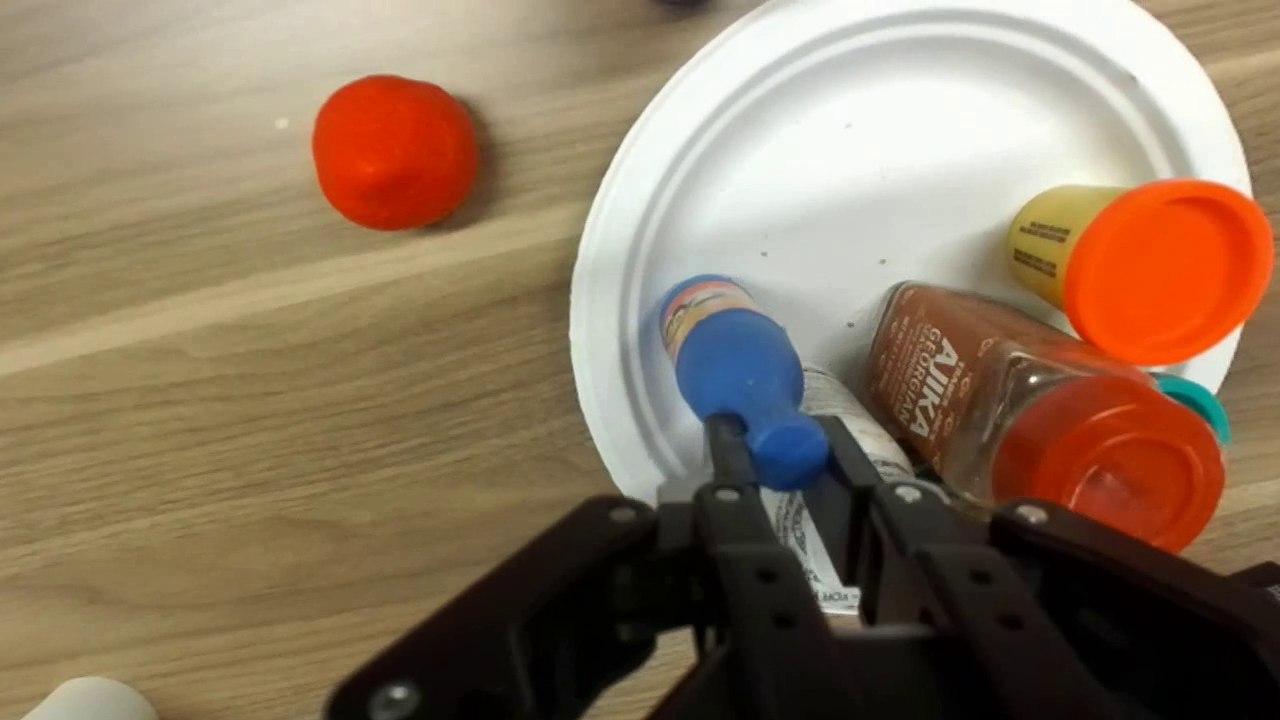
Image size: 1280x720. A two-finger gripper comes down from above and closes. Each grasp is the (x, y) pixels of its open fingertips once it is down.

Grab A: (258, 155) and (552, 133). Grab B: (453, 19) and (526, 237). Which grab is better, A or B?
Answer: A

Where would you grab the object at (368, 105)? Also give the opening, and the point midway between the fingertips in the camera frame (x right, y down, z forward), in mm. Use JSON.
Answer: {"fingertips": [[375, 38], [436, 258]], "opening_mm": 63, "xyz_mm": [-69, -62, 216]}

